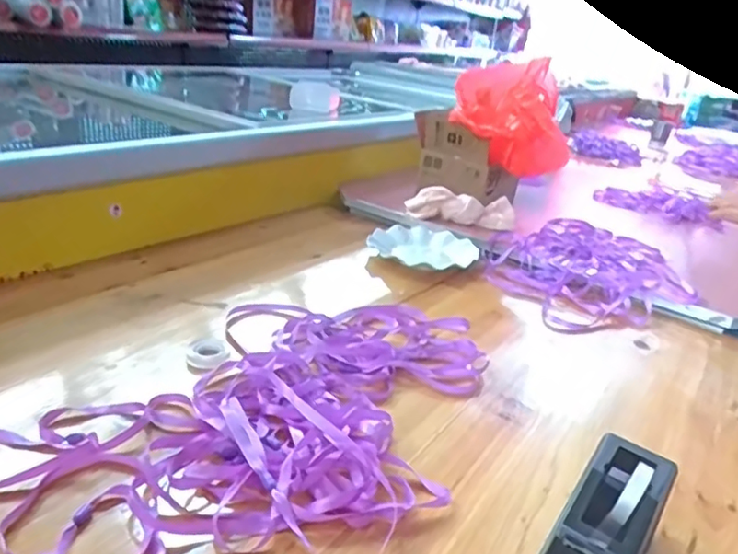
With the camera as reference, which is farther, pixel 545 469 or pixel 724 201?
pixel 724 201

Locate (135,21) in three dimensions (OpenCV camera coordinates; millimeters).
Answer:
(-930, -1018, 2336)

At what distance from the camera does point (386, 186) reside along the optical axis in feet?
4.066

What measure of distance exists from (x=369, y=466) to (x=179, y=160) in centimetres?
65.5

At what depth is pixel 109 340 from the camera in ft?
2.137

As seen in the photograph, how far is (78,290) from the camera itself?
2.466 feet

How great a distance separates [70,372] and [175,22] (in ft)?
8.031

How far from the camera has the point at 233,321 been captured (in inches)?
28.62

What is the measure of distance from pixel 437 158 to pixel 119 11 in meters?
1.713

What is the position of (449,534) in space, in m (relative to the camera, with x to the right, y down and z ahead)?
(0.063, 0.200, 0.456)

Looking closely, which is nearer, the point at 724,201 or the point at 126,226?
the point at 126,226

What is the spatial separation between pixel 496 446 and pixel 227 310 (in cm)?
36.6

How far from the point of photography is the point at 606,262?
972mm

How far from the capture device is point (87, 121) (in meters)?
2.342

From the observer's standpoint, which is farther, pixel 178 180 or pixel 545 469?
pixel 178 180

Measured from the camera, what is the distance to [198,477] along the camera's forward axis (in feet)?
1.490

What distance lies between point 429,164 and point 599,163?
1.015 meters

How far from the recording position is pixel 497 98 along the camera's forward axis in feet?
4.048

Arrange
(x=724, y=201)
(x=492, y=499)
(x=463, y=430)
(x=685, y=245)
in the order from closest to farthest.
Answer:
1. (x=492, y=499)
2. (x=463, y=430)
3. (x=724, y=201)
4. (x=685, y=245)

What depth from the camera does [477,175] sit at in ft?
3.800

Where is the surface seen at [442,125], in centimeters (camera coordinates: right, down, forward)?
(14.5, -30.0, 116.1)

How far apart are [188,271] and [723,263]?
3.439 feet

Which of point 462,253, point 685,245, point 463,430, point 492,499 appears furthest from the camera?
point 685,245
